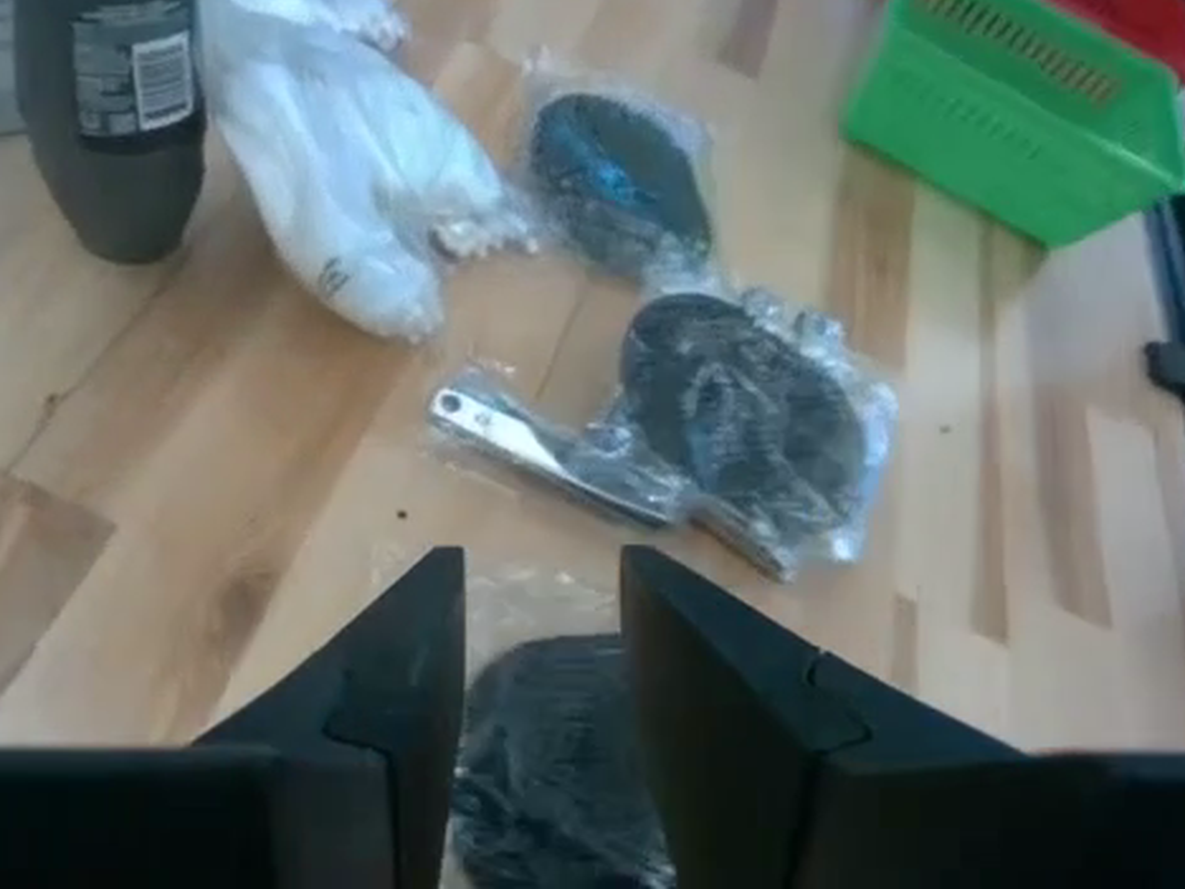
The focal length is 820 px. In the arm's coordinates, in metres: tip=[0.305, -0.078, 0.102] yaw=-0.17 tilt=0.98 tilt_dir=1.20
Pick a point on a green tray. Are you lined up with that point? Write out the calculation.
Green tray: pixel (1011, 102)
Spot straight below the gripper: (392, 771)
Gap right in the image ~ 0.243 m
Gap up in the image ~ 0.275 m
Image right, in the arm's axes = (cos(yaw), sin(yaw)) = (cos(-0.17), sin(-0.17)) = (0.986, -0.169)
Image up, in the arm's axes = (-sin(yaw), cos(yaw)) = (0.169, 0.986)
Move = gap right * image right + gap up * image up = 0.243 * (0.986, -0.169) + 0.275 * (0.169, 0.986) = (0.286, 0.230) m
Target = tip + move = (0.305, -0.078) + (0.286, 0.230) = (0.591, 0.152) m
Distance to move = sqrt(0.286**2 + 0.230**2) = 0.367 m
Lined up (within 0.02 m)? 0.367 >= 0.02, so no
